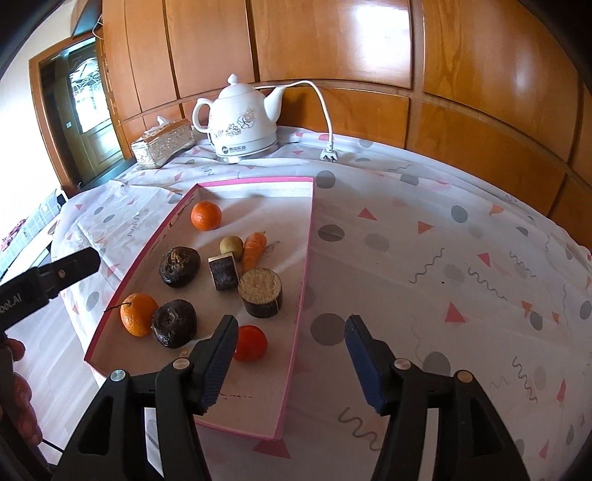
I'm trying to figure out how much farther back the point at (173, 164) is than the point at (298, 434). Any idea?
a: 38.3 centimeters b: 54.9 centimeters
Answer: a
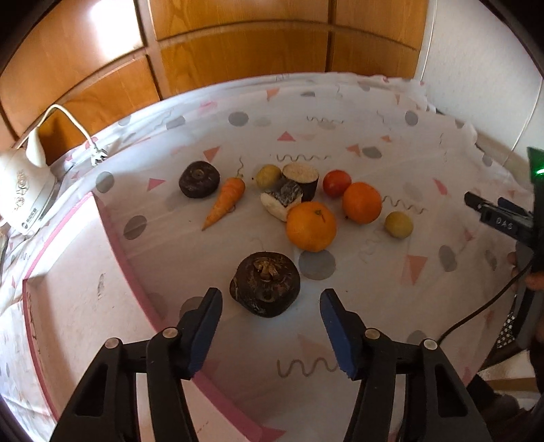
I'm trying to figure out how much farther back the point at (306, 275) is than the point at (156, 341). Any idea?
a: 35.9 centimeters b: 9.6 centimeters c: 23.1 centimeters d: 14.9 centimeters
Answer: b
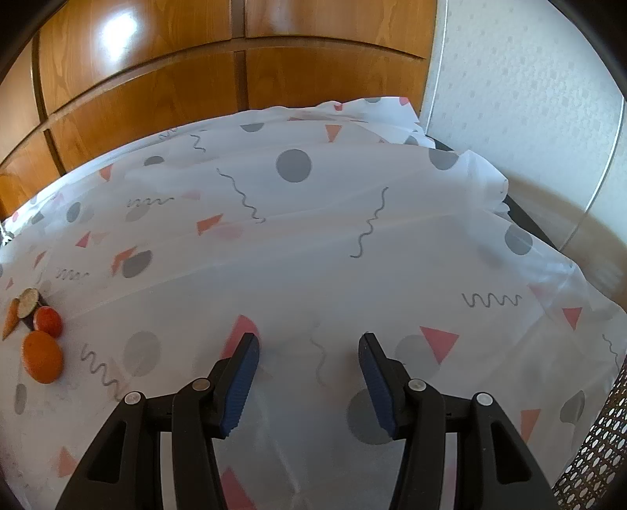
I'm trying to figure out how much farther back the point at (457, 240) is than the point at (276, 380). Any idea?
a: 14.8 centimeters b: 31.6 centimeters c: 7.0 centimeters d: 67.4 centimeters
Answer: c
